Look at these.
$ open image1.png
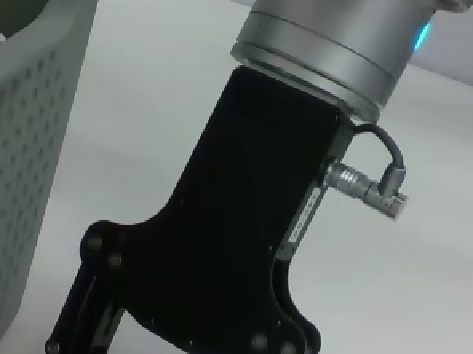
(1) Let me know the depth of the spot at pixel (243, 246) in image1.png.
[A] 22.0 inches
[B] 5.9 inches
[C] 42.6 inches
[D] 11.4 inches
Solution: [D]
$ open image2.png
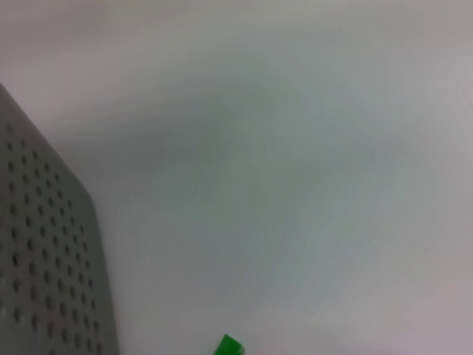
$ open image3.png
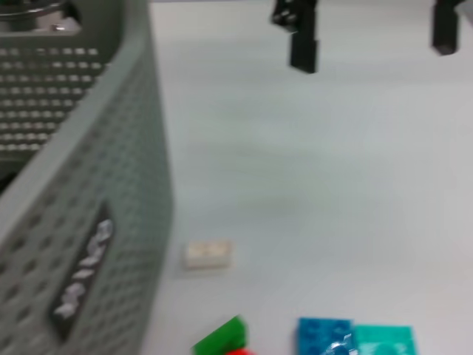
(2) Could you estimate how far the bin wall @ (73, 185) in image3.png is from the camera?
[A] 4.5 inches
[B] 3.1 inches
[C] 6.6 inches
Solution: [C]
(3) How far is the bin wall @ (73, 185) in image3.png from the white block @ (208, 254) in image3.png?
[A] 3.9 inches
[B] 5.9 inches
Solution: [B]
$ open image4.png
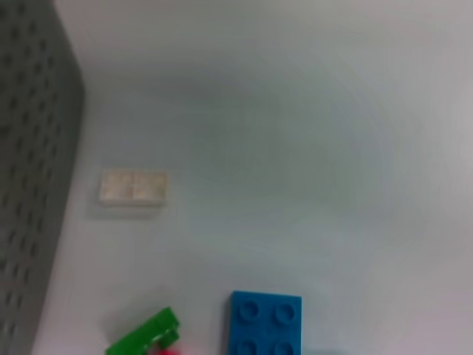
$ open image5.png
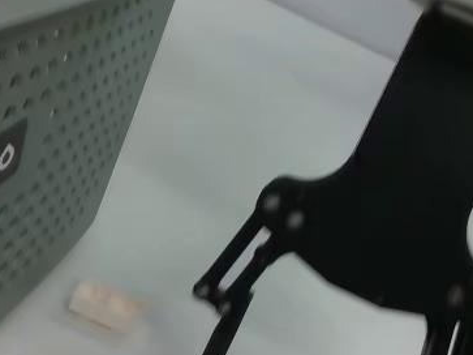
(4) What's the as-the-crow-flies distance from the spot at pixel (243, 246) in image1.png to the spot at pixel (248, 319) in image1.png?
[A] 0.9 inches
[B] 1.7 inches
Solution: [A]
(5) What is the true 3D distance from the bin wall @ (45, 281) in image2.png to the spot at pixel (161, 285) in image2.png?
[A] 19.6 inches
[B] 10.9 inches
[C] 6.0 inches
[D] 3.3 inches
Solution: [D]
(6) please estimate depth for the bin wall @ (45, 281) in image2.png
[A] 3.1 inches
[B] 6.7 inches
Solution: [B]
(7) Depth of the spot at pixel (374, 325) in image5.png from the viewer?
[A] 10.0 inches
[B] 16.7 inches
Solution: [B]
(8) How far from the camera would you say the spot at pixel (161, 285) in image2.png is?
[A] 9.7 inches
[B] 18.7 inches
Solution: [A]
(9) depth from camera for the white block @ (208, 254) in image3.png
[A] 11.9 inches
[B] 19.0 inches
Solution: [A]
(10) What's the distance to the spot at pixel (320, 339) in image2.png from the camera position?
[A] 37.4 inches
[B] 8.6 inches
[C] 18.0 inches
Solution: [B]
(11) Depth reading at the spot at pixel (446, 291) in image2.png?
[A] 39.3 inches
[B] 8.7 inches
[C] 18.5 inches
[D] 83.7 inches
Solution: [B]
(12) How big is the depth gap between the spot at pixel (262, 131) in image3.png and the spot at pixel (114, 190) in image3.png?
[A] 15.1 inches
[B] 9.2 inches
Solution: [B]
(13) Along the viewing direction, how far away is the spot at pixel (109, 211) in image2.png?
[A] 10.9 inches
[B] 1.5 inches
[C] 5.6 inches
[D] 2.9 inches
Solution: [A]
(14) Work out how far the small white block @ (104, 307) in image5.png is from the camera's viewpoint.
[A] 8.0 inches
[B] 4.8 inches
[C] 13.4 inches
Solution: [C]
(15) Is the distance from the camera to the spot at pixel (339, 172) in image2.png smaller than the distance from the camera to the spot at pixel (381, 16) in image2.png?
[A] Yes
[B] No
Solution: [A]
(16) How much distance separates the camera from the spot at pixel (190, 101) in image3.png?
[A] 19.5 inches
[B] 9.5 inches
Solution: [A]
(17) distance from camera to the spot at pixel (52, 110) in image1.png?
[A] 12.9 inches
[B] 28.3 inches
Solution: [A]
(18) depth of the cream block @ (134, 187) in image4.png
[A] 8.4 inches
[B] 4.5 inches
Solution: [A]
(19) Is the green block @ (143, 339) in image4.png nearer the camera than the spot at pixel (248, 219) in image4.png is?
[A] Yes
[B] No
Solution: [A]
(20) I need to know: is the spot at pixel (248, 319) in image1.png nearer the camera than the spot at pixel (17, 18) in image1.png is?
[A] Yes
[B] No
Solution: [A]
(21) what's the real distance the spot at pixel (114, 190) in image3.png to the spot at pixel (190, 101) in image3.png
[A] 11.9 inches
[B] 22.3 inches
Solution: [A]
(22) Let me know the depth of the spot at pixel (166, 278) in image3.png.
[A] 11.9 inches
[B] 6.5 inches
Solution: [A]
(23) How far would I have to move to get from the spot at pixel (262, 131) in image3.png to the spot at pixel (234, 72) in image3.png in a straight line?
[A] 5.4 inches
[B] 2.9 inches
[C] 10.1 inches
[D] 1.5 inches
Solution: [A]
